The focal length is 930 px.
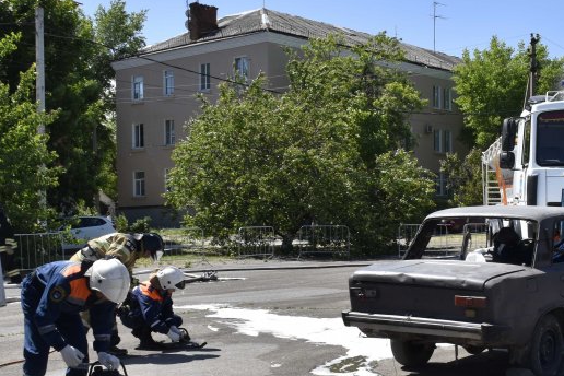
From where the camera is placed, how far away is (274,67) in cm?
4605

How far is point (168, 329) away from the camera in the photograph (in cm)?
1093

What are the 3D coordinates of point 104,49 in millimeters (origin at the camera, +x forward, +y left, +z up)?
(58142, 10496, 8196)

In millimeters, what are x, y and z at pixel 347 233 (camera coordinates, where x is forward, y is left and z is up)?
(31309, -2197, -1530)

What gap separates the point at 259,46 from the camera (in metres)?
46.0

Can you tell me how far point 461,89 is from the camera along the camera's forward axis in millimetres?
58708

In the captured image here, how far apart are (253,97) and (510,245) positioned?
2450 centimetres

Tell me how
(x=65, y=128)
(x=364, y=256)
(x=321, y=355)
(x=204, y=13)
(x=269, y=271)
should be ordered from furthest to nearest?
(x=204, y=13) → (x=65, y=128) → (x=364, y=256) → (x=269, y=271) → (x=321, y=355)

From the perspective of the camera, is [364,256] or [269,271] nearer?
[269,271]

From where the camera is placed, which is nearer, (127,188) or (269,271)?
(269,271)

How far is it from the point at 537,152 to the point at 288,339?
4.96m

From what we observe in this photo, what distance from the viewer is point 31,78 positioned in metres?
26.1

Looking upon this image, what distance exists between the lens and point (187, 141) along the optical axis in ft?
108

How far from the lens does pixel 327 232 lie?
31442mm

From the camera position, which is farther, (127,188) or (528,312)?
(127,188)

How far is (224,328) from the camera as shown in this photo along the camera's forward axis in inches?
502

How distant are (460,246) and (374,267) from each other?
2.08 m

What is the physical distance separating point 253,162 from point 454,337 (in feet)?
78.0

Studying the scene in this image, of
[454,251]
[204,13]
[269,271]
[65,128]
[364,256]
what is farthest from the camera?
[204,13]

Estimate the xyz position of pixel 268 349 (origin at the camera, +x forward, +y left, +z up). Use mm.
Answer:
(10870, 163, -1893)

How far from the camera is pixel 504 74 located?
58.0 metres

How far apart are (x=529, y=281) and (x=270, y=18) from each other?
42.5 m

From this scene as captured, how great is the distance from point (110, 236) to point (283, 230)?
24.2m
